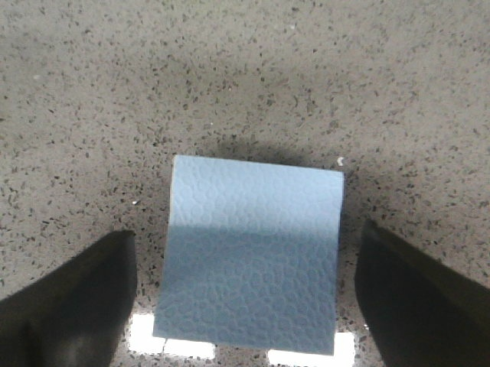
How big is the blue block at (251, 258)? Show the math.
Real span ≈ 5.9 cm
Edge pixels: (242, 346), (261, 164)
Span in the image = √((261 - 242)² + (346 - 164)²) = 183 px
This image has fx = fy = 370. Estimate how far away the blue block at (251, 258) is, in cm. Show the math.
Depth = focal length · real span / span in the image = 370 · 5.9 / 183 = 11.9 cm
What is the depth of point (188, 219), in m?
0.127
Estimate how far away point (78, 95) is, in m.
0.198
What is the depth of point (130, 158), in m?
0.193
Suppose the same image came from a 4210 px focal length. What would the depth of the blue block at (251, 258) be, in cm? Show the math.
Depth = focal length · real span / span in the image = 4210 · 5.9 / 183 = 135.7 cm
